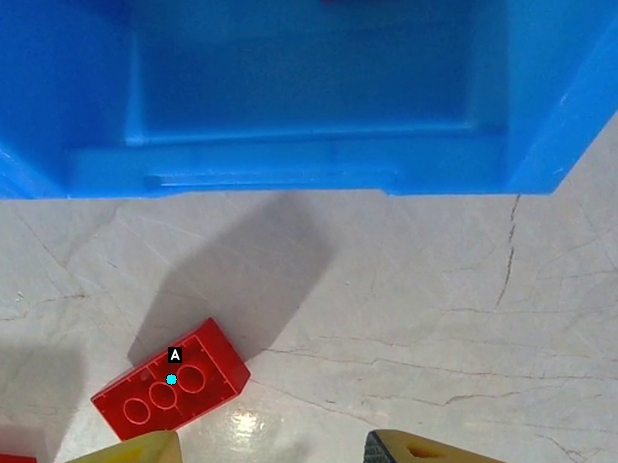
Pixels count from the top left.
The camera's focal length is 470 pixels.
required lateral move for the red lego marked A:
left
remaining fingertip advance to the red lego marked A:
94 millimeters
